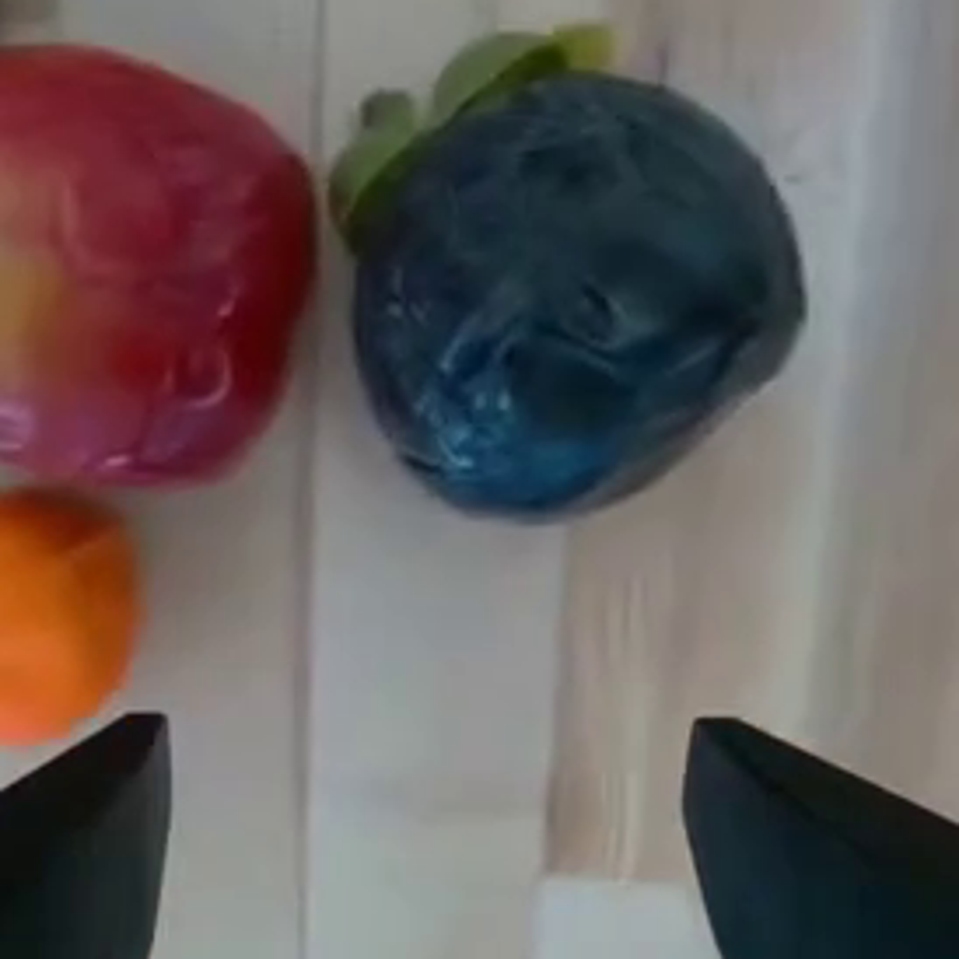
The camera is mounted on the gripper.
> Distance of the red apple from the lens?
14 cm
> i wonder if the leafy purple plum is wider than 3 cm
Yes
